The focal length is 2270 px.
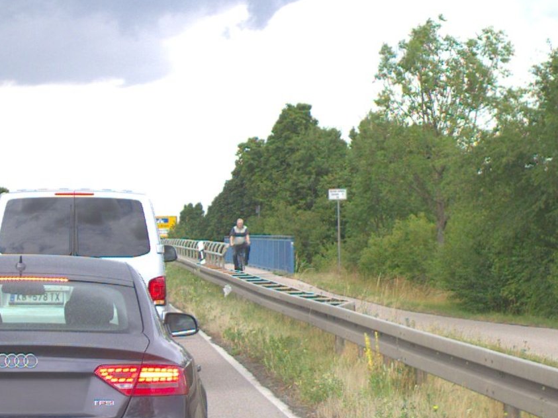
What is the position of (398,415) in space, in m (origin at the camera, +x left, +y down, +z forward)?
(-0.81, 1.39, 15.42)

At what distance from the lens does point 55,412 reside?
10045 mm

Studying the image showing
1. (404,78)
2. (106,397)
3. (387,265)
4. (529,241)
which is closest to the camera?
(106,397)

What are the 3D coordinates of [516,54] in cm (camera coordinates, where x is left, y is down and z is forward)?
(-530, -342, 5113)

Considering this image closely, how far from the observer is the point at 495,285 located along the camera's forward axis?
1744 inches

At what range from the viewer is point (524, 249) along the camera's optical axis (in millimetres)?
43355

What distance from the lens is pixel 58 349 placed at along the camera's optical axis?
33.4 ft

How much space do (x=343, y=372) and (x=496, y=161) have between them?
20.1 metres

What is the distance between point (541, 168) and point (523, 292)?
3.21 meters

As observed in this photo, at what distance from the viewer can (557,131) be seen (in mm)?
37538

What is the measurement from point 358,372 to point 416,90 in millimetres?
30444

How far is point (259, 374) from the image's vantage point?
24705 millimetres

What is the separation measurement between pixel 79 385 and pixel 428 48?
41.5 meters

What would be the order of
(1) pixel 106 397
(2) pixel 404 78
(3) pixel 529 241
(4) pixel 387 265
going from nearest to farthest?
(1) pixel 106 397
(3) pixel 529 241
(2) pixel 404 78
(4) pixel 387 265

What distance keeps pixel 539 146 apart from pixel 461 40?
40.2 feet

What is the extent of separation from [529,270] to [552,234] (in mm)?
1314

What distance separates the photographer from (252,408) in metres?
19.8

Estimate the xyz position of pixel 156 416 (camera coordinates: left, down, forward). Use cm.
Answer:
(55, 93, 1015)

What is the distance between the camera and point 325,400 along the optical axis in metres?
19.8

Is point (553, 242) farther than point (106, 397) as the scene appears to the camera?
Yes

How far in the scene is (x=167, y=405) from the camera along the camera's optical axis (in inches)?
406

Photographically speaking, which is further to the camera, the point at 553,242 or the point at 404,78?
the point at 404,78
